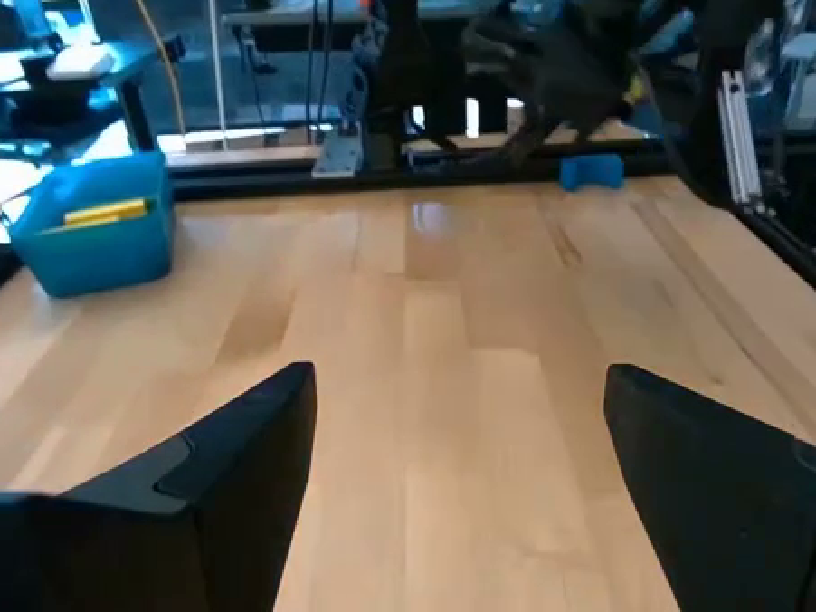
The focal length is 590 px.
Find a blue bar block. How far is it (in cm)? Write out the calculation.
Position in the image: (592, 169)
Endpoints: (559, 174), (622, 171)
Size in pixels = sqrt((622 - 559)^2 + (174 - 171)^2) = 63 px
Physical size: about 7.0 cm
Depth = focal length * physical size / size in pixels = 590 * 7.0 / 63 = 65.6 cm
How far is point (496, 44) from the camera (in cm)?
44.6
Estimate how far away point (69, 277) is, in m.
0.516
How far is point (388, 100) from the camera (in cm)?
62.8
